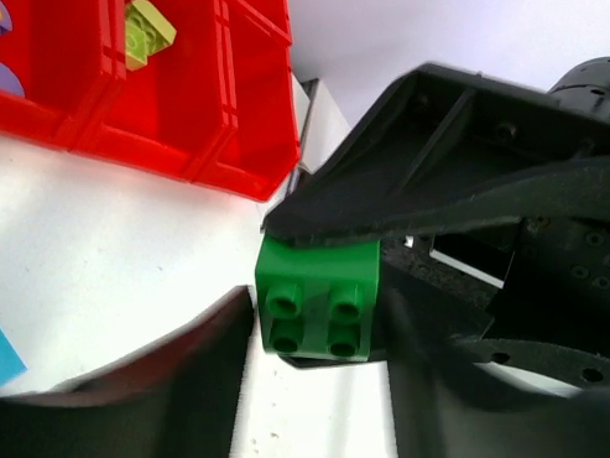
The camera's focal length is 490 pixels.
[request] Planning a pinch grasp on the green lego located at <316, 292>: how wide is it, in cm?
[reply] 3.0 centimeters
